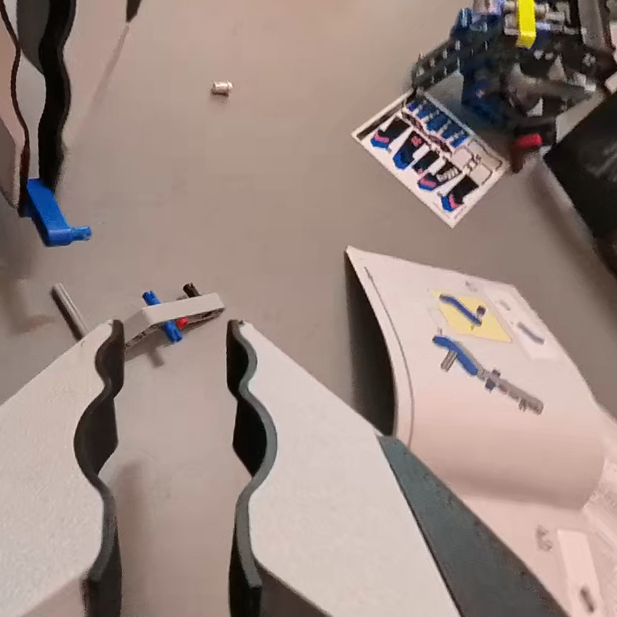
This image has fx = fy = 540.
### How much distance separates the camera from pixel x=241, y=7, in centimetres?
36.0 centimetres

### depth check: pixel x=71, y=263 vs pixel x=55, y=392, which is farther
pixel x=71, y=263

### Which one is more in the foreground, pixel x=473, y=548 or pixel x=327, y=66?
pixel x=473, y=548

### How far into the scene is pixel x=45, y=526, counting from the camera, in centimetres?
6.6 centimetres

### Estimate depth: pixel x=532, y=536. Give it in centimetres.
24.8 centimetres

